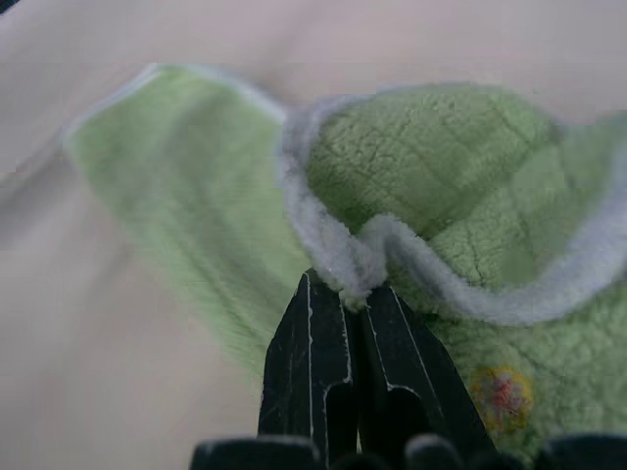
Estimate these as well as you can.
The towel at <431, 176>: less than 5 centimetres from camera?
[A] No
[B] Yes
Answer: A
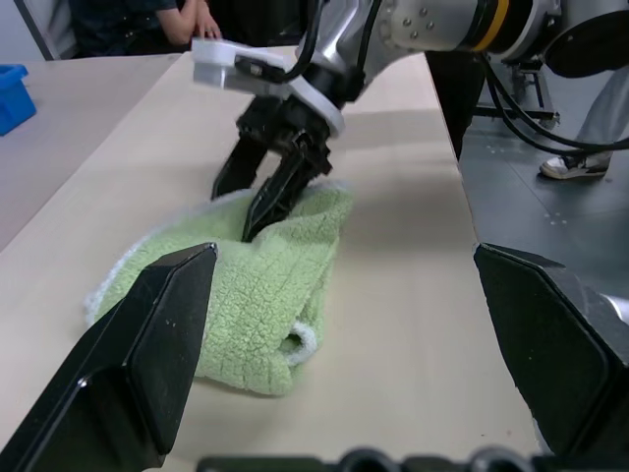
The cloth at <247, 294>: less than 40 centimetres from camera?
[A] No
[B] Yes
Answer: B
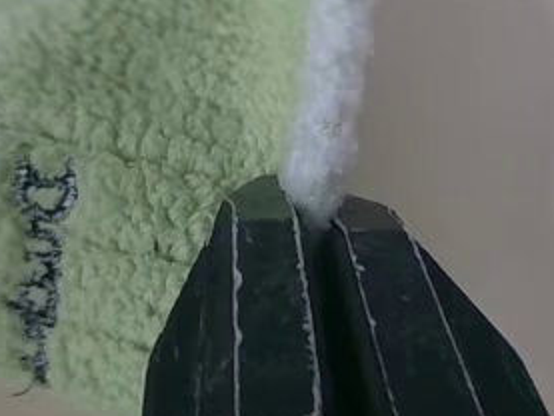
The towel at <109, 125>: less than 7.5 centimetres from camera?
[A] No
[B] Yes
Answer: A
